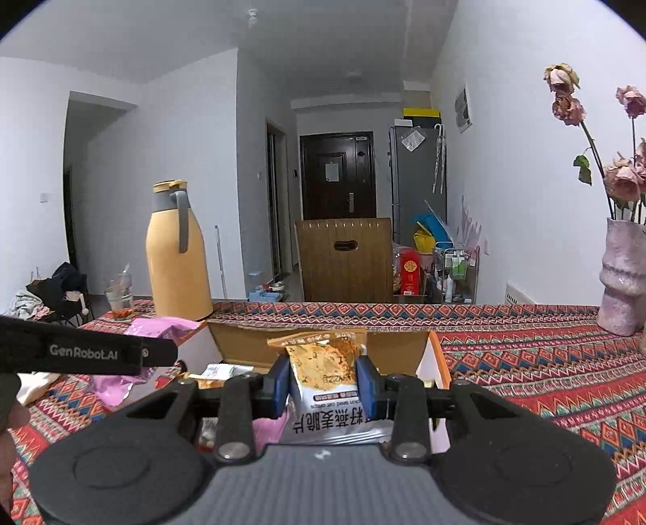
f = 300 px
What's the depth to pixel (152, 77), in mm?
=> 2352
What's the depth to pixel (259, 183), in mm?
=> 3118
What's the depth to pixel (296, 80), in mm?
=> 3349
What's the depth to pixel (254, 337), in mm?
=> 417
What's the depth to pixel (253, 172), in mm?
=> 2961
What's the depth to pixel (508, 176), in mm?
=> 1258
